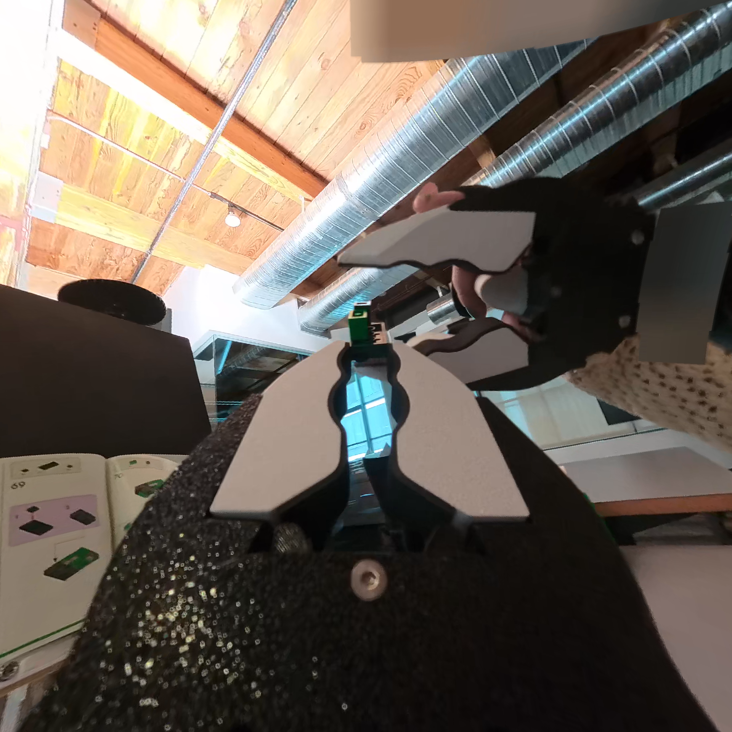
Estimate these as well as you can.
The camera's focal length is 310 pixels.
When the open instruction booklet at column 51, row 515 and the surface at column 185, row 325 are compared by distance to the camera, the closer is the open instruction booklet at column 51, row 515.
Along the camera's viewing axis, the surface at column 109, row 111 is 80 inches out.
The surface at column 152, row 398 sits 19 inches from the camera.
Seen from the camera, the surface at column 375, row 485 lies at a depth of 58 inches.
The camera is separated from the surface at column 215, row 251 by 126 inches.
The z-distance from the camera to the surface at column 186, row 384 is 22 inches.
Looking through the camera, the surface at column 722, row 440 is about 8 inches away.
